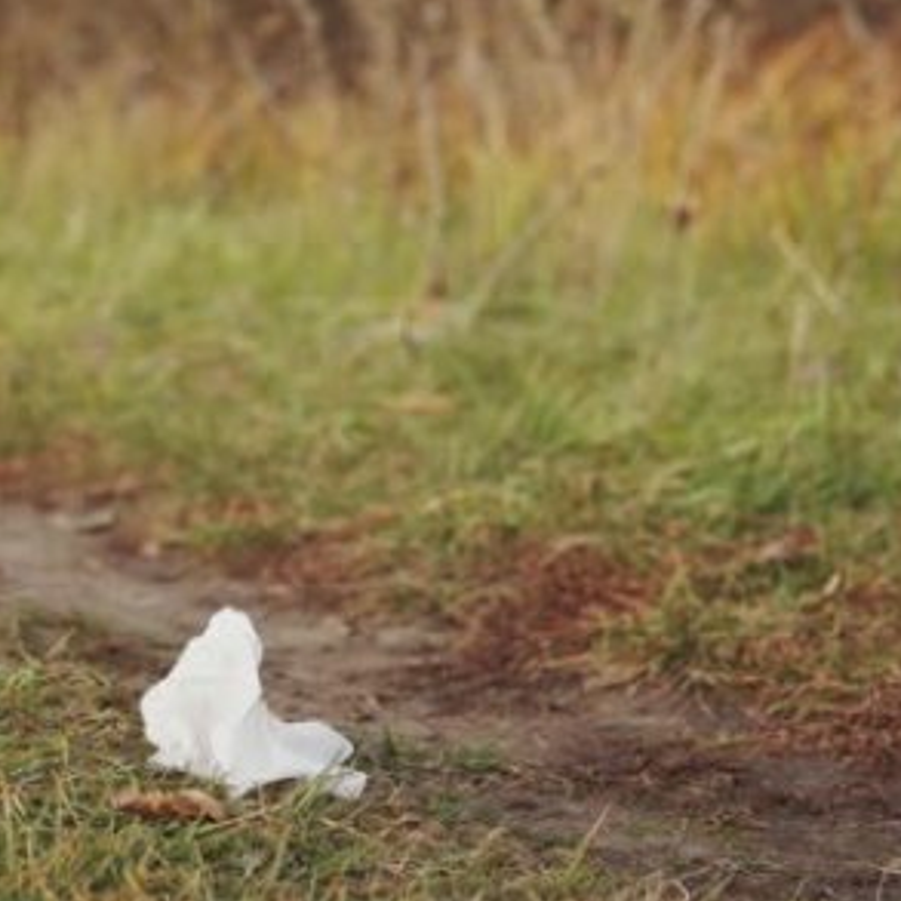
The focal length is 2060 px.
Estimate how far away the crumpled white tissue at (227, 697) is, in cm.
225.8
